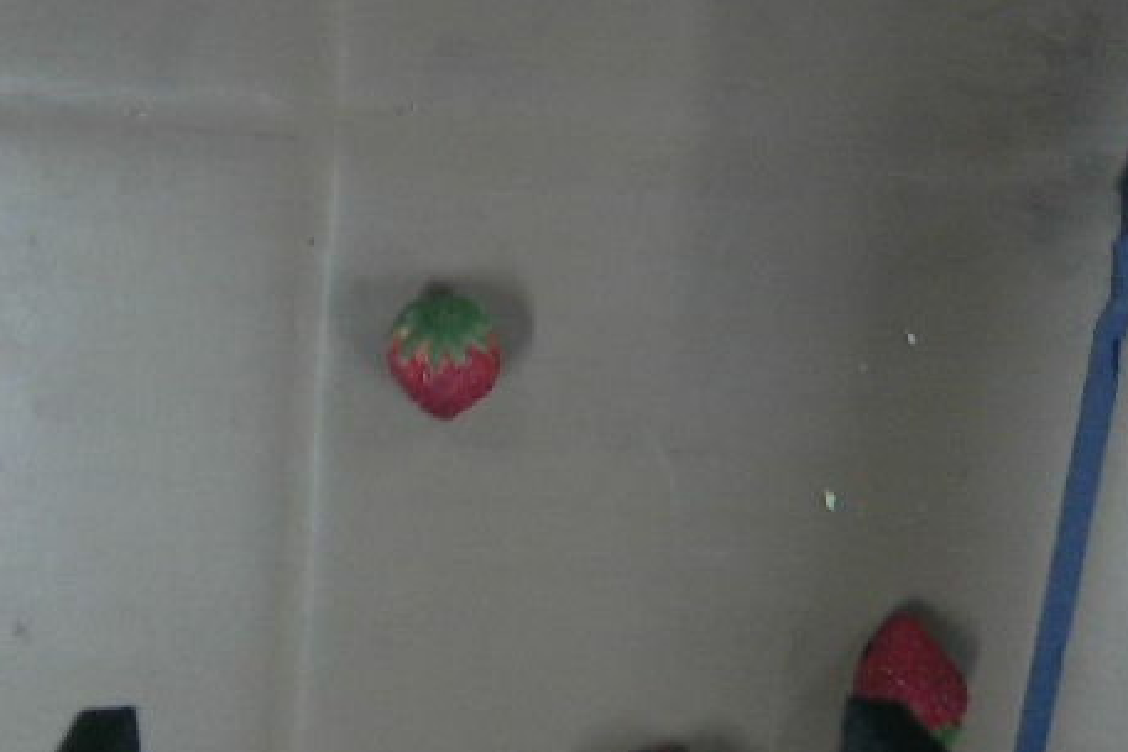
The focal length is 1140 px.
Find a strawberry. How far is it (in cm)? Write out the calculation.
Position in the image: (446, 357)
Opposite edges: (413, 305), (476, 400)
Apparent size = sqrt((476 - 413)^2 + (400 - 305)^2) = 114 px
Real size: about 3.3 cm
Distance = focal length * real size / apparent size = 1140 * 3.3 / 114 = 33.0 cm
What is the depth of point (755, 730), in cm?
36.4
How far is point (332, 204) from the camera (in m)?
0.330
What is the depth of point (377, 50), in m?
0.322
